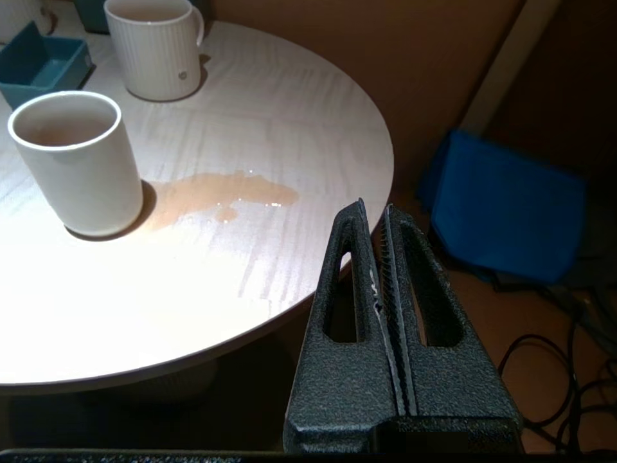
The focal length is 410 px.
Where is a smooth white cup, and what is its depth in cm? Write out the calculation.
Location: (78, 161)
Edge pixels: (50, 93), (122, 231)
Apparent size = √((122 - 50)² + (231 - 93)²) = 156 px
Physical size ≈ 12.0 cm
Distance = focal length × physical size / apparent size = 410 × 12.0 / 156 = 31.5 cm
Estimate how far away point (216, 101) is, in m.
0.522
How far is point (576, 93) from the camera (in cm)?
73.6
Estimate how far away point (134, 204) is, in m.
0.361
